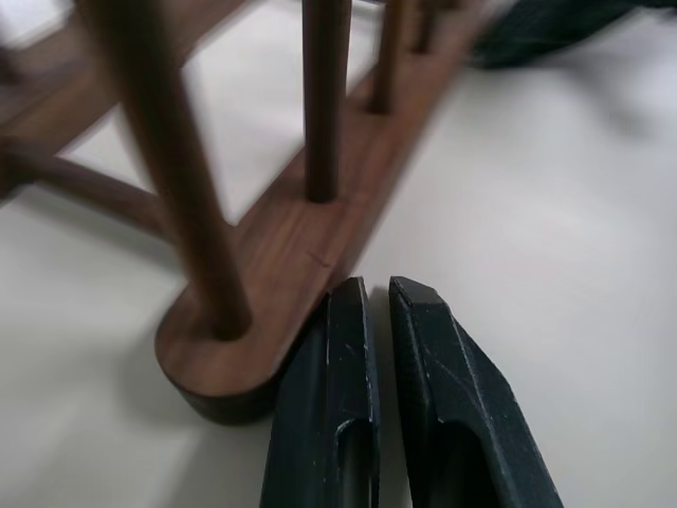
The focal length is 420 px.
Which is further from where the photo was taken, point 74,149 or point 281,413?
point 74,149

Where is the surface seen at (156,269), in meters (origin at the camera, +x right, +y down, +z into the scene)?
(-0.047, 0.004, 0.107)

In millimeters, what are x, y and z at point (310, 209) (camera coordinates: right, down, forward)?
(-7, -11, 101)

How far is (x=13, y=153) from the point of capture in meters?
0.11

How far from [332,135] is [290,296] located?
36 millimetres

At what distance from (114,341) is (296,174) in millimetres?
59

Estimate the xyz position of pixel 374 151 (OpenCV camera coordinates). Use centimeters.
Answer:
(1.0, -2.9, 11.5)

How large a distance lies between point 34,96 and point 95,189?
0.05m

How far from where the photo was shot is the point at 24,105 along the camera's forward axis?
4.91 inches

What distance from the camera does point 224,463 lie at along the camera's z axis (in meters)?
0.08

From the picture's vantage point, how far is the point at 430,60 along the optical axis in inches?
5.74

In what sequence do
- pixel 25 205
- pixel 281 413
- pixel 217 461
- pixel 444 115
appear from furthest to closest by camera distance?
1. pixel 444 115
2. pixel 25 205
3. pixel 217 461
4. pixel 281 413

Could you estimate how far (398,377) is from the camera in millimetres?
78

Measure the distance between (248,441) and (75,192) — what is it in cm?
8.1

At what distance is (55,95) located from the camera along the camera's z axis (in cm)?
12.9

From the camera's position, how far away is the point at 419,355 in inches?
2.67

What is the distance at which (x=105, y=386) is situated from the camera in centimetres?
8.9

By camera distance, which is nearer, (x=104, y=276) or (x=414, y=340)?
(x=414, y=340)

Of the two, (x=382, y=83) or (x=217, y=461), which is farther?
(x=382, y=83)

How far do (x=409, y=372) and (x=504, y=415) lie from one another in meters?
0.02

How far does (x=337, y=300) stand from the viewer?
83 millimetres

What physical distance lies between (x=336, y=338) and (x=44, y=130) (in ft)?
0.37

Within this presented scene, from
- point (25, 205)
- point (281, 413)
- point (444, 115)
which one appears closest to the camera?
point (281, 413)
